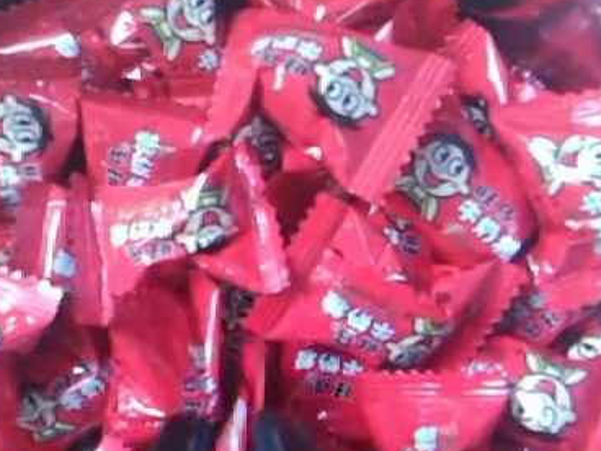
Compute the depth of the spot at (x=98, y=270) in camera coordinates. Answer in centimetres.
14.7 cm
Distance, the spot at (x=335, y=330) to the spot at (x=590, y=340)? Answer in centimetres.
5.1 cm
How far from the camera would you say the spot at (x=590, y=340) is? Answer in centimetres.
16.1 cm
